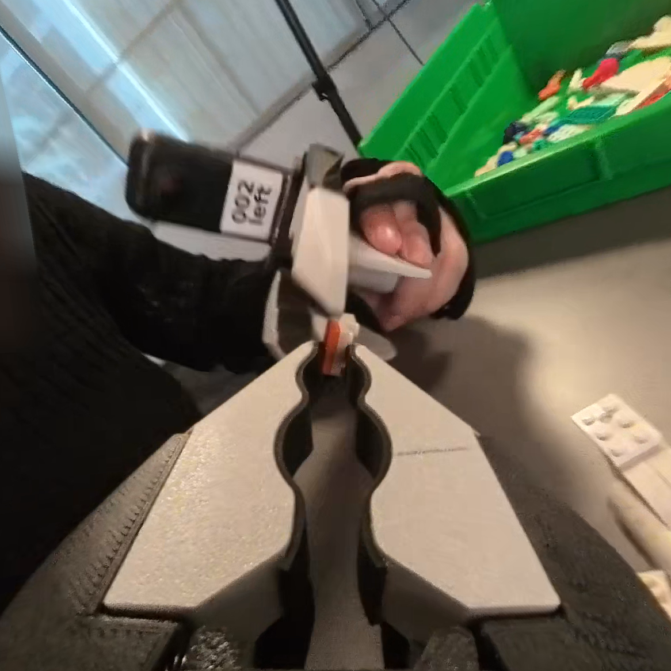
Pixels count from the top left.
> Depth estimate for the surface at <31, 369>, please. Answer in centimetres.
26.2 cm.
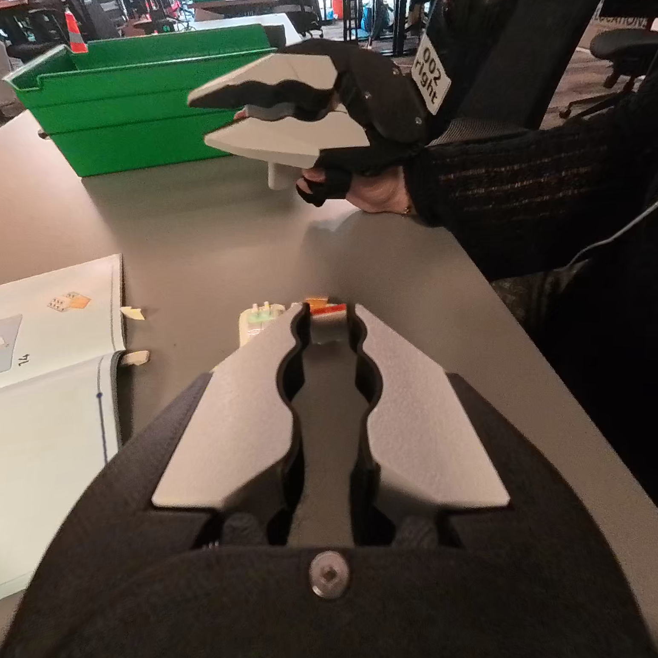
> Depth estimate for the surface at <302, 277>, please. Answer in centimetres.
27.4 cm.
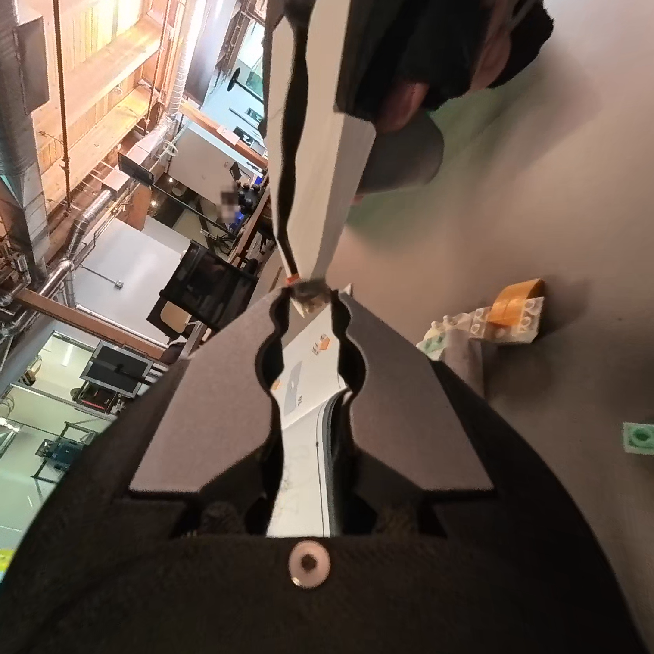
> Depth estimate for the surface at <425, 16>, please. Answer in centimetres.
9.6 cm.
